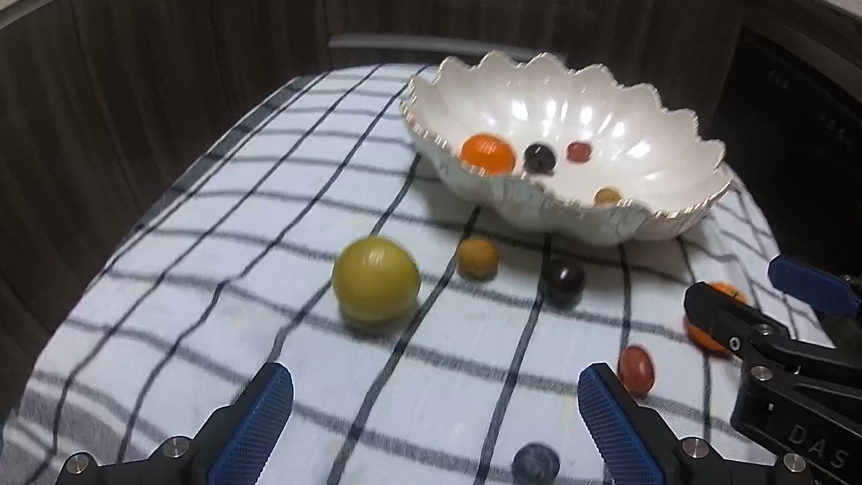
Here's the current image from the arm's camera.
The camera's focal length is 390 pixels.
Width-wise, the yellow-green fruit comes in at 46 mm.
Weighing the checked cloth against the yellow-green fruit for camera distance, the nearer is the yellow-green fruit.
